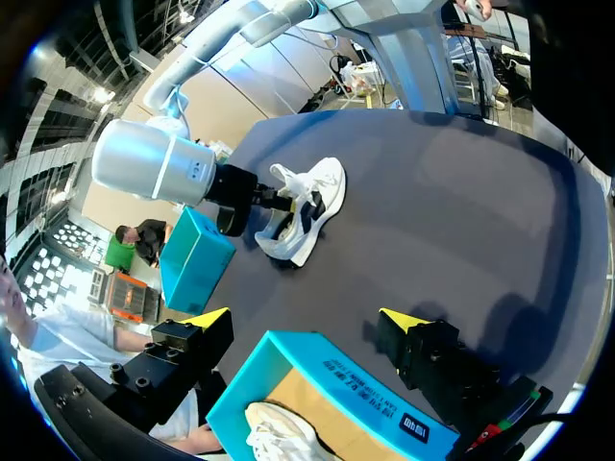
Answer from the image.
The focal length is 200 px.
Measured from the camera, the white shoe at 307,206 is 0.43 meters away.
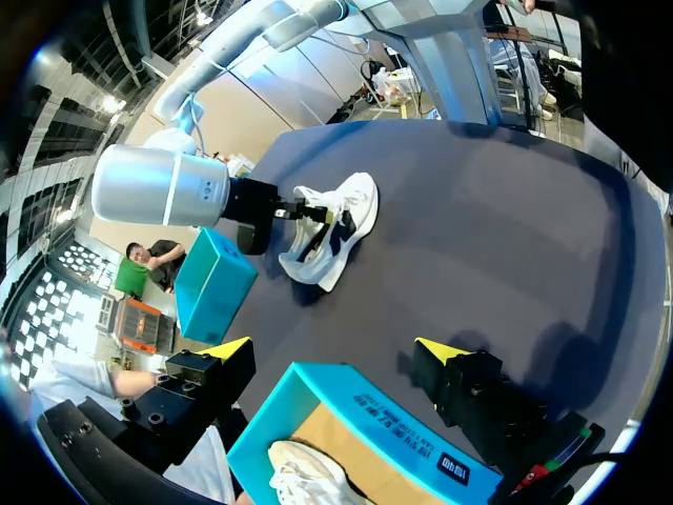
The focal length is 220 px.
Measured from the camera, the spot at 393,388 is 0.31 meters away.
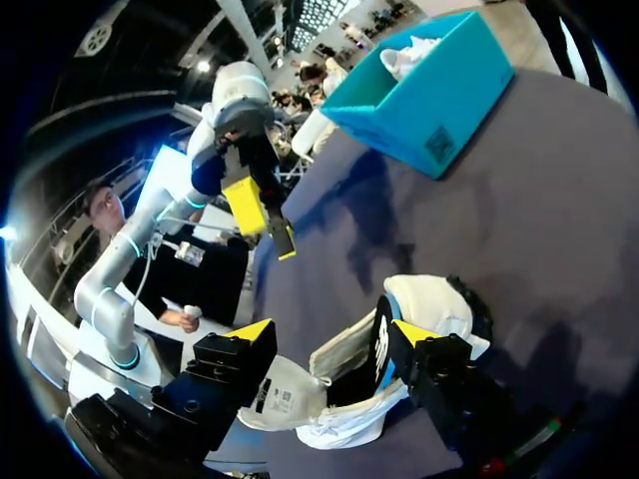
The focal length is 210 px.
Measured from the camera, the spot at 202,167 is 0.19 meters away.
